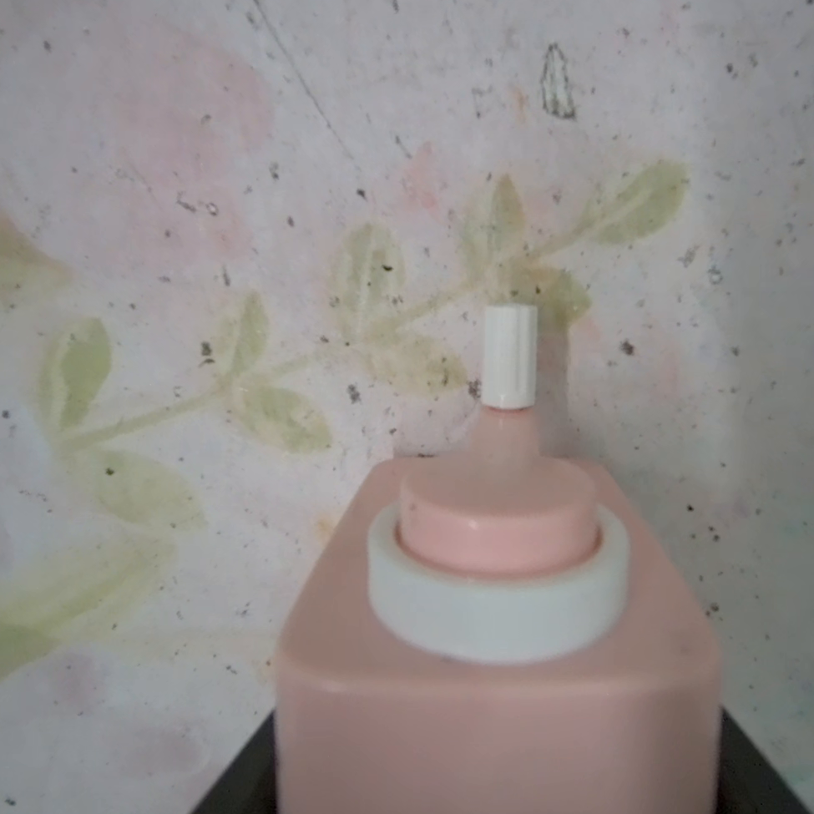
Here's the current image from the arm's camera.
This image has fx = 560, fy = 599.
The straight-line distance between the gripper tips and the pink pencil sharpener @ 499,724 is 4cm.
